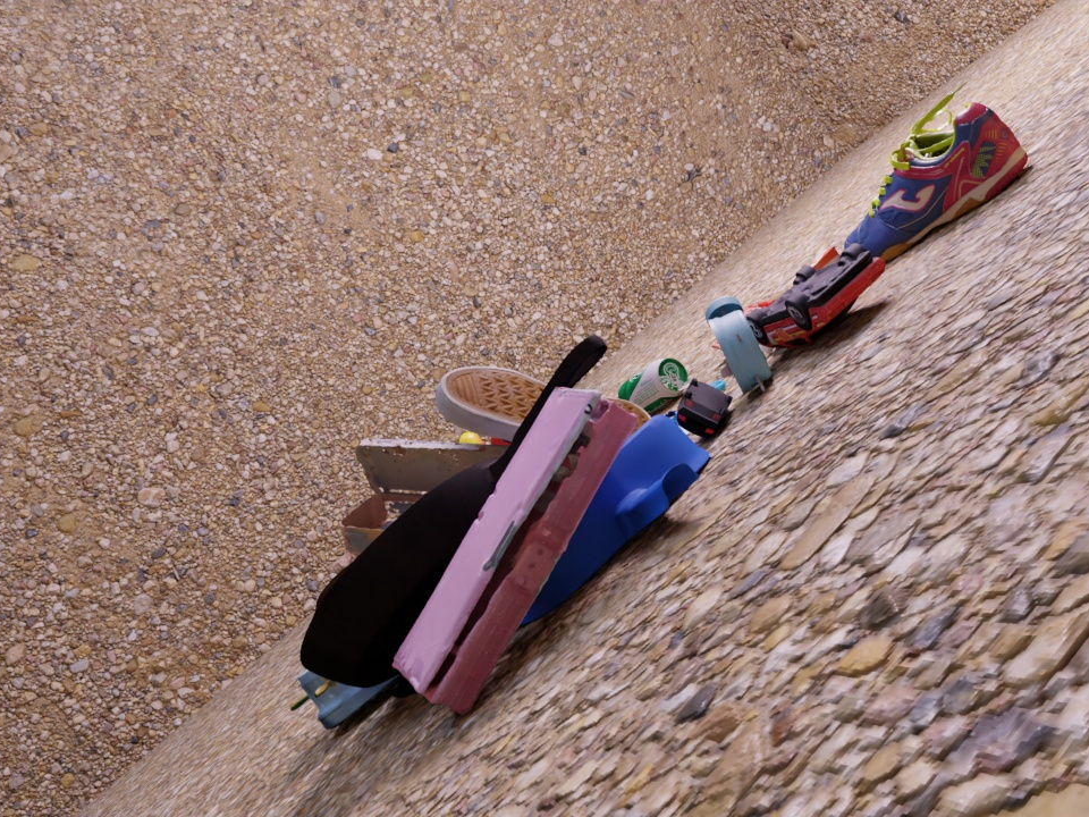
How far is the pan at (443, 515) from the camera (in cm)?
83.9
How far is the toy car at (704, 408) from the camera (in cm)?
92.2
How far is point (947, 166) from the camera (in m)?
0.969
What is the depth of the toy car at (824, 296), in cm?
93.1
